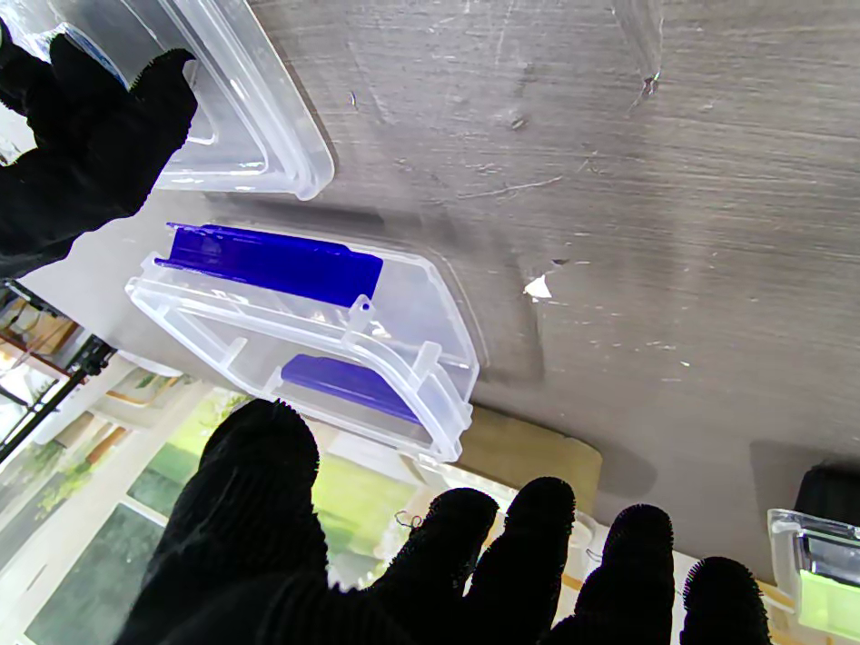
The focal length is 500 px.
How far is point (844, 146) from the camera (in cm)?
13.0
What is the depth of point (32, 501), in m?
0.861
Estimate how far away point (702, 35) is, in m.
0.123
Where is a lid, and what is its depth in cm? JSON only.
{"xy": [321, 319], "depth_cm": 22.9}
